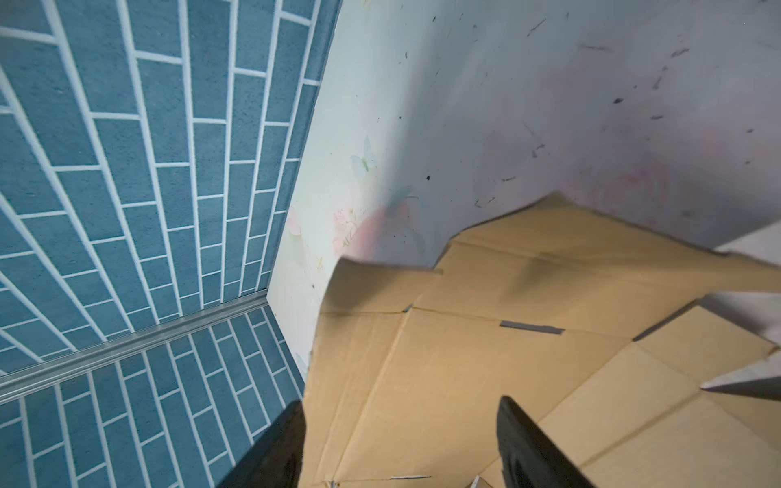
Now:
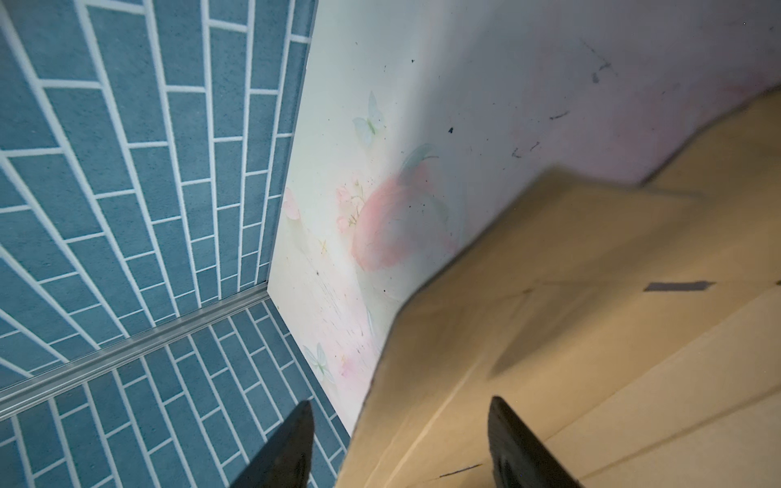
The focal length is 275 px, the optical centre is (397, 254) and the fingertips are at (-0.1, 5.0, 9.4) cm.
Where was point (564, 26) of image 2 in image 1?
[512, 112]
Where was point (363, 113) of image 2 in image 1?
[359, 152]
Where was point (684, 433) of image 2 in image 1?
[590, 461]
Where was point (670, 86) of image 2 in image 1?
[586, 168]
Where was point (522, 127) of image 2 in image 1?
[482, 183]
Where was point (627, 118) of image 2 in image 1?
[557, 187]
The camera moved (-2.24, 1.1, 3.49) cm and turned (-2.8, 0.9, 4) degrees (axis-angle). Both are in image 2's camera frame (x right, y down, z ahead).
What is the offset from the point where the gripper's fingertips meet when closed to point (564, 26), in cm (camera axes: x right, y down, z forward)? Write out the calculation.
In image 1: (512, 112)
Lens distortion: small
Without the rotation = (512, 112) rotated by (2.8, -0.9, -4) degrees = (499, 88)
Parallax in x = 499 - 564 = -65 px
Pixels from centre = 499 - 397 = 102 px
Depth = (focal length * move right - pixels from centre * move ahead) / parallax = (275 * (-2.24) - 102 * 3.49) / (-65) = (-616 - 355.98) / (-65) = -971.98 / (-65) = 15.0 cm
Right of the camera ≈ 9.1 cm
Down from the camera ≈ -11.7 cm
From the fingertips = (right, down, depth) - fingertips = (9.1, -11.7, 15.0) - (-0.1, 5.0, 9.4) = (9.2, -16.7, 5.6) cm
Between the fingers? no
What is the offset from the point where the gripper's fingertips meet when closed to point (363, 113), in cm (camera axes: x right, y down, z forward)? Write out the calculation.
In image 1: (359, 152)
Lens distortion: small
Without the rotation = (359, 152) rotated by (2.8, -0.9, -4) degrees = (346, 139)
Parallax in y = 139 - 113 = 26 px
Pixels from centre = 139 - 254 = -115 px
Depth = (focal length * move down - pixels from centre * move ahead) / parallax = (275 * 1.1 - (-115) * 3.49) / 26 = (302.5 - (-401.35)) / 26 = 703.85 / 26 = 27.1 cm
Right of the camera ≈ -3.4 cm
Down from the camera ≈ -13.1 cm
From the fingertips = (right, down, depth) - fingertips = (-3.4, -13.1, 27.1) - (-0.1, 5.0, 9.4) = (-3.3, -18.1, 17.7) cm
Between the fingers? no
